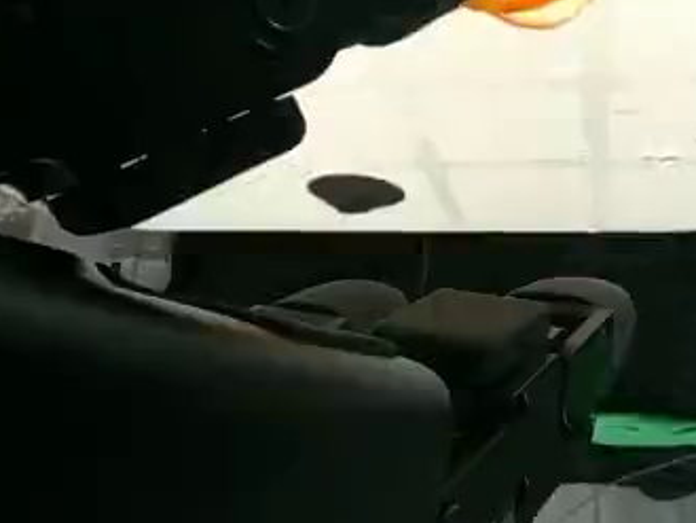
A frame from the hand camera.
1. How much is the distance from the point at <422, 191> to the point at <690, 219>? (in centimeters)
approximately 17.3 cm
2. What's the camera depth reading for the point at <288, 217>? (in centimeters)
approximately 59.6 cm
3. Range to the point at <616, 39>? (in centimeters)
approximately 31.1 cm
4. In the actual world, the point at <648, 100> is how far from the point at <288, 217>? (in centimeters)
approximately 29.9 cm
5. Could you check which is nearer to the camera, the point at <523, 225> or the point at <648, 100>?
the point at <648, 100>
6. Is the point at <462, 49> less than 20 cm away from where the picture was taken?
no
